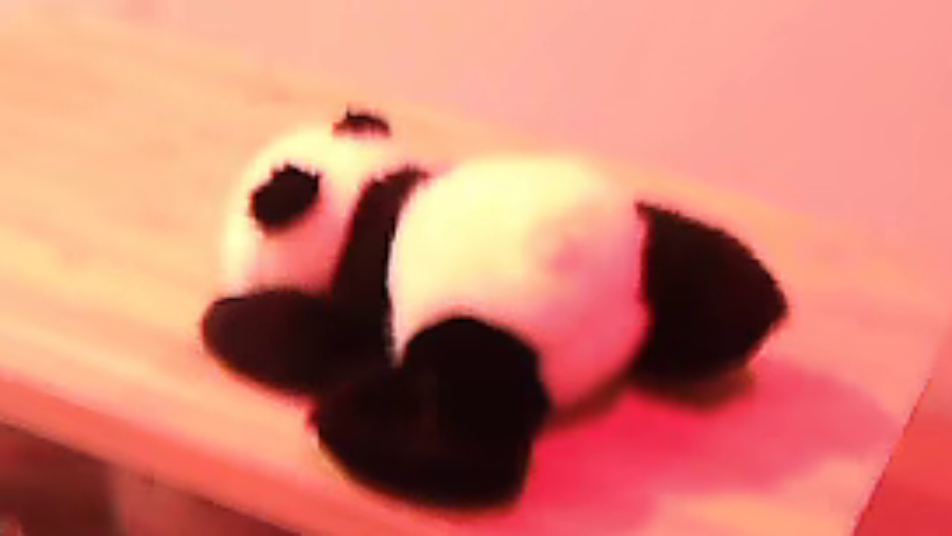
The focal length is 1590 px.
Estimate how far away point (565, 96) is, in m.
0.84
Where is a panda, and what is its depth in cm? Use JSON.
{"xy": [446, 310], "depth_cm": 46.7}
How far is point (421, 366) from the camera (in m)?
0.46
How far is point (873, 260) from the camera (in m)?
0.63
